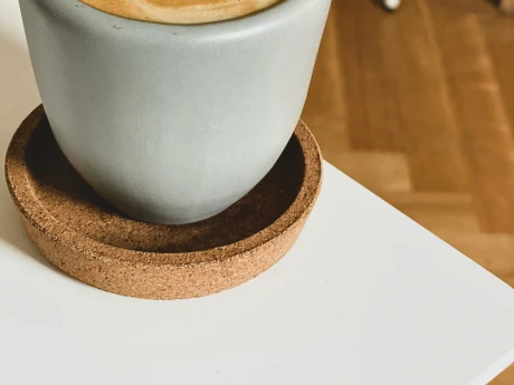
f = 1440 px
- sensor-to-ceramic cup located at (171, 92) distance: 0.400m
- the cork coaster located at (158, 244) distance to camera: 0.446m
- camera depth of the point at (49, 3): 0.400m
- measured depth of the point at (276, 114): 0.423m
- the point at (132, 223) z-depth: 0.452m
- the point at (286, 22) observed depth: 0.401m
